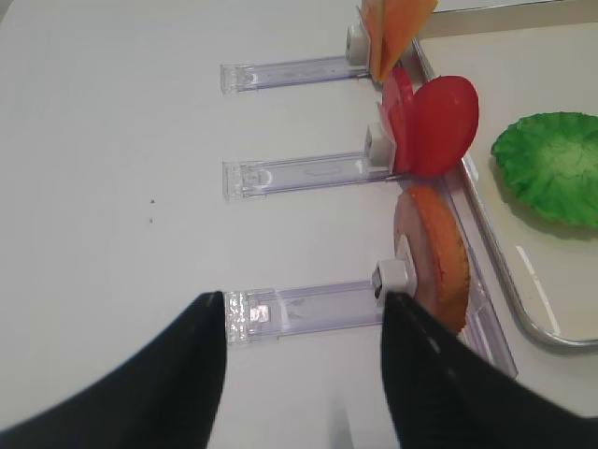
The lateral correction needed for the racked bun at x=432, y=254 is to the right.
Along the gripper's pointing direction, the racked bun at x=432, y=254 lies ahead of the fingertips by 116 mm.
